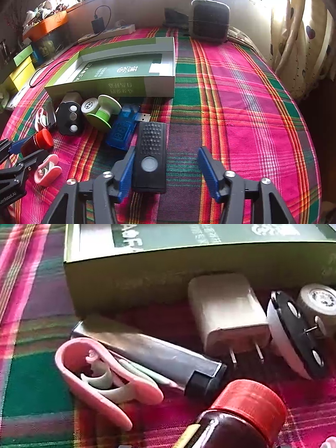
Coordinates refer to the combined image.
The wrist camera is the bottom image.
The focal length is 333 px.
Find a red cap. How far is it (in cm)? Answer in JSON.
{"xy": [251, 408], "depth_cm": 11.4}
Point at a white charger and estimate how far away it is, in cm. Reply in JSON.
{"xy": [228, 313], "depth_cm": 15.5}
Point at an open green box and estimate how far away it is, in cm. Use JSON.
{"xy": [236, 229], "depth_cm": 24.3}
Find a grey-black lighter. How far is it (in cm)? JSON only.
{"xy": [150, 350], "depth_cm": 15.1}
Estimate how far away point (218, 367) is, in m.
0.147
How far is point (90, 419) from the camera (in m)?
0.138
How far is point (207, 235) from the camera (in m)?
0.233
